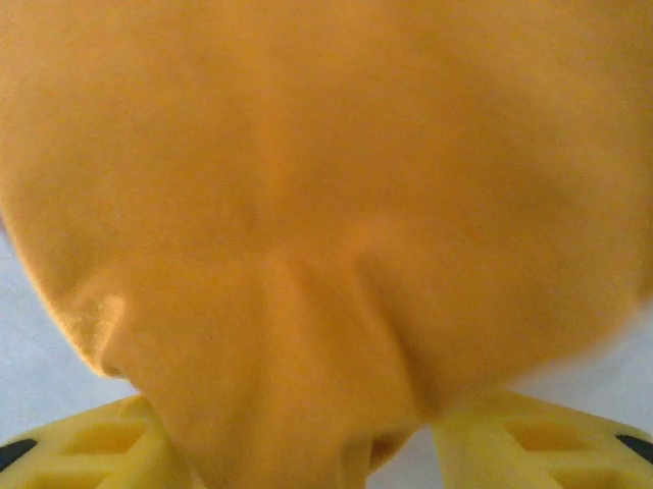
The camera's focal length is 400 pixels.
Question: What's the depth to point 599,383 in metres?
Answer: 0.093 metres

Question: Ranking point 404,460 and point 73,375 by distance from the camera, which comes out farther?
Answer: point 73,375

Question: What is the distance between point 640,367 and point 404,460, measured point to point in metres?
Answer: 0.060 metres

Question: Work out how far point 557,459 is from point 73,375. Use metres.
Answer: 0.146 metres

